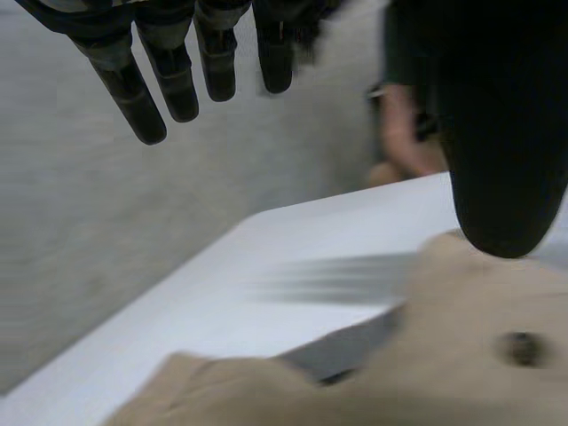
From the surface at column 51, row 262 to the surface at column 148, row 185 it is 9.4 inches.
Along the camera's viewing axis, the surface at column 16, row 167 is 23.0 inches out.
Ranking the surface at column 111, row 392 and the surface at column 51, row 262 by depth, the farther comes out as the surface at column 51, row 262.
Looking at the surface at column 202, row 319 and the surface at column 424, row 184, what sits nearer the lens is the surface at column 202, row 319.
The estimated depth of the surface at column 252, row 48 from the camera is 42.6 inches.
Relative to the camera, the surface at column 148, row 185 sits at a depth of 29.8 inches.
